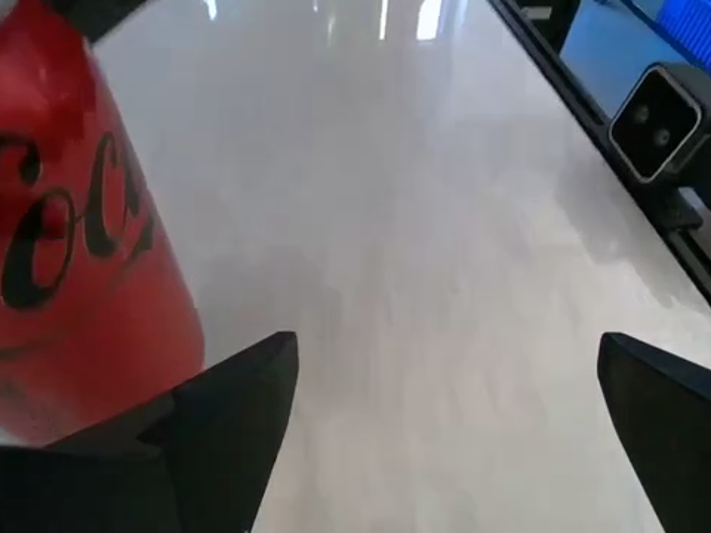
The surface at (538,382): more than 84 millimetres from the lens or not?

yes

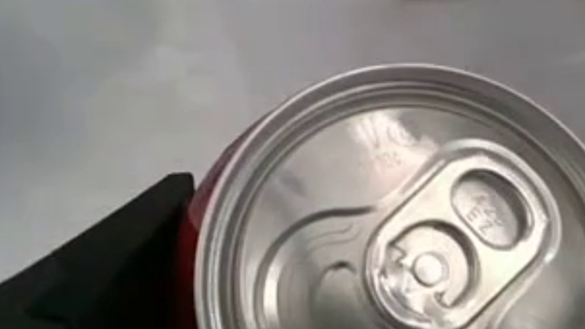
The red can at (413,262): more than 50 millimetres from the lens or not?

yes

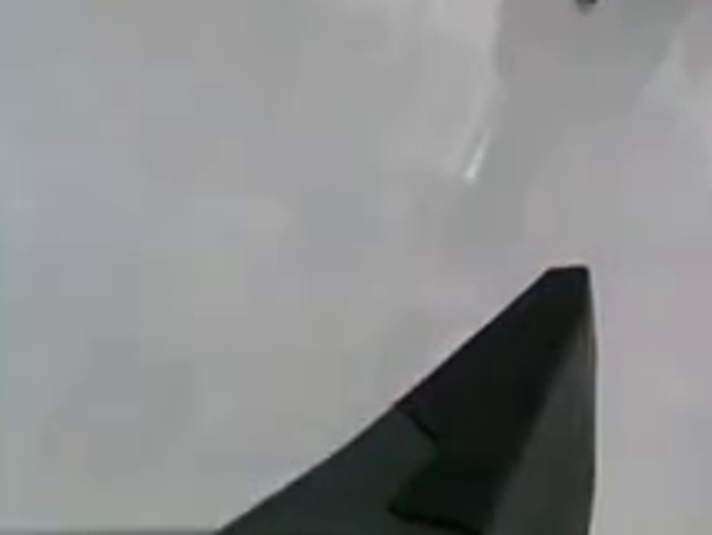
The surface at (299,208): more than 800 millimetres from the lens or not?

no

